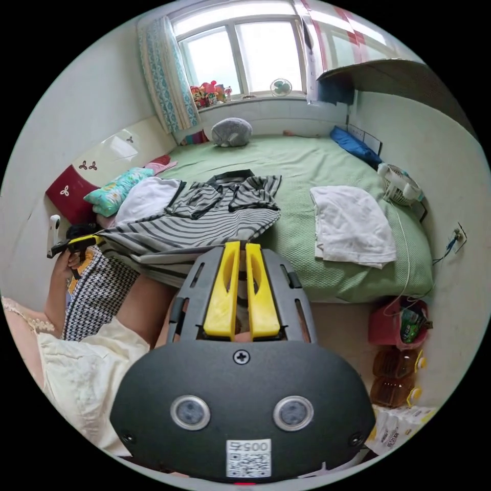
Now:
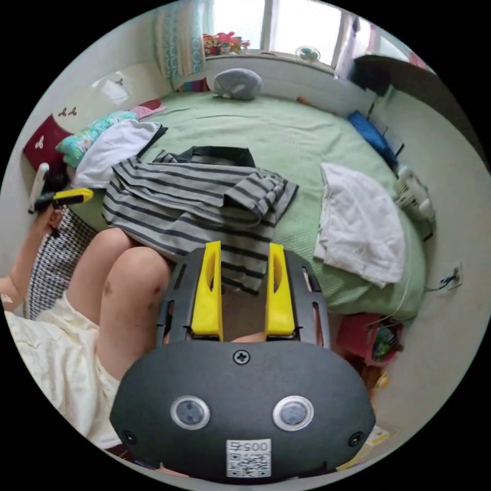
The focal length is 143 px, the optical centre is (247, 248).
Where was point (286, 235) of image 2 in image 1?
[291, 247]
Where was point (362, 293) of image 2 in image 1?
[363, 277]
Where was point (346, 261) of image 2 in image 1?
[340, 254]
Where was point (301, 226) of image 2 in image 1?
[301, 239]
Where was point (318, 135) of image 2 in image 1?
[305, 164]
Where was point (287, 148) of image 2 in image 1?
[282, 184]
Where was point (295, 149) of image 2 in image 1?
[288, 183]
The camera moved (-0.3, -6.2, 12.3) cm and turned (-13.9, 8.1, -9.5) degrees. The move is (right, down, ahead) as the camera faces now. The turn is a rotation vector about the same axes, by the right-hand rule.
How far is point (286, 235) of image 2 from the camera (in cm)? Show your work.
Match in image 1: (291, 247)
Lens distortion: small
Without the rotation = (291, 247) rotated by (13.9, -8.1, 9.5) degrees = (273, 218)
Shift in y = 218 - 235 = -17 px
Pixels from centre = 218 - 248 = -30 px
Depth = (focal length * move down - pixels from centre * move ahead) / shift = (143 * (-6.2) - (-30) * 12.3) / (-17) = (-886.6 - (-369)) / (-17) = -517.6 / (-17) = 30.4 cm
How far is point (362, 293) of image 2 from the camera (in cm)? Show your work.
Match in image 1: (363, 277)
Lens distortion: too large to triangulate
Depth ~ 27.5 cm
